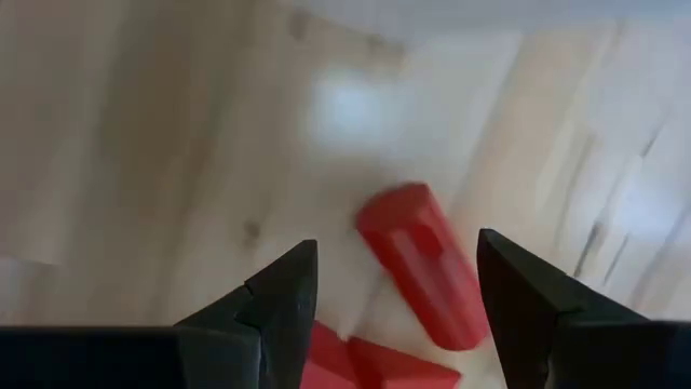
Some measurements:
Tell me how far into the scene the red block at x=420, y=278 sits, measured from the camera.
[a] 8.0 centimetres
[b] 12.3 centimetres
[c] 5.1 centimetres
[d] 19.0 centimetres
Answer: [b] 12.3 centimetres
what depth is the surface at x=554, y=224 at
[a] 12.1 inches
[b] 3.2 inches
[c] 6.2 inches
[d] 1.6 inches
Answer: [c] 6.2 inches
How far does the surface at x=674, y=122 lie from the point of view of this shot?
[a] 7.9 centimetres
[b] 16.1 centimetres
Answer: [b] 16.1 centimetres
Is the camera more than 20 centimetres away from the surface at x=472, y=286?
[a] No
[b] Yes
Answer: [a] No
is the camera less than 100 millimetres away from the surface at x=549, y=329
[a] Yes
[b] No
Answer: [a] Yes
